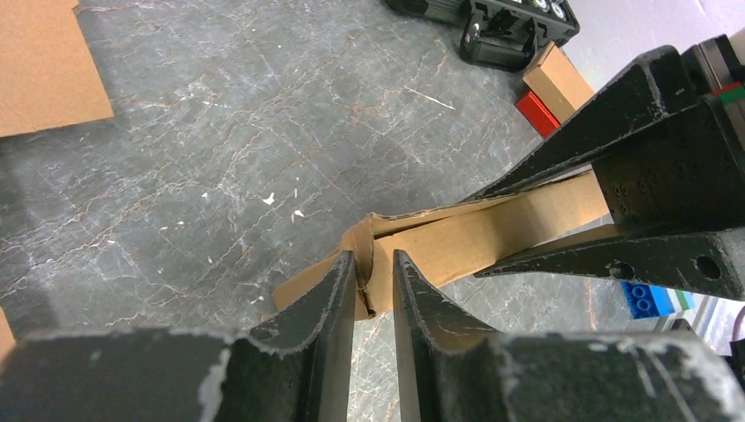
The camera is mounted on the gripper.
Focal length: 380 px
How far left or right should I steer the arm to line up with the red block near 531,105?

The lateral offset of the red block near 531,105 from the gripper fingertips is 20.6 centimeters to the right.

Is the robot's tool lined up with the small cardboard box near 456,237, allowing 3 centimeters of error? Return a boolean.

false

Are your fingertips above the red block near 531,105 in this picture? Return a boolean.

False.

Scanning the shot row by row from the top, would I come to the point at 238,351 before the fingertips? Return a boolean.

False.

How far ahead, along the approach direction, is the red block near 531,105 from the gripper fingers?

In the gripper's forward direction, the gap from the tips to the red block near 531,105 measures 34.2 centimeters.

